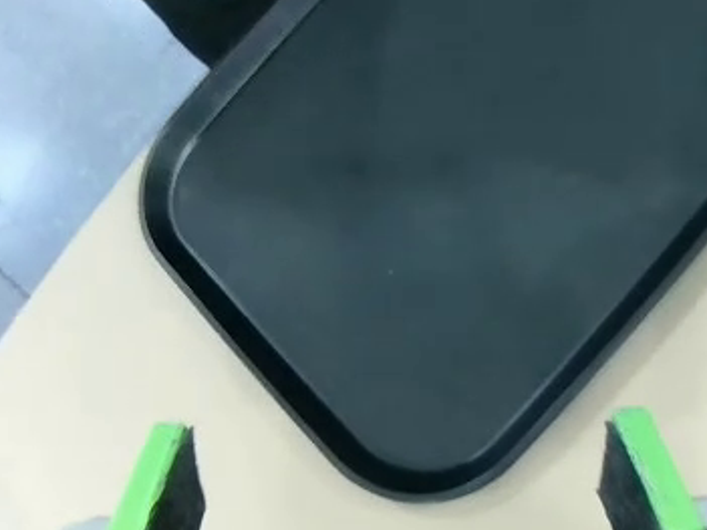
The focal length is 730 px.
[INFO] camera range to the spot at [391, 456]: 32.7 centimetres.
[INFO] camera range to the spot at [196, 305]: 37.0 centimetres.
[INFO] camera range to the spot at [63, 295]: 42.5 centimetres.
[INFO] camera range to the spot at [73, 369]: 41.0 centimetres.
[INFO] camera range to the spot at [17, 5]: 184.3 centimetres.
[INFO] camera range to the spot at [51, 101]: 168.6 centimetres.
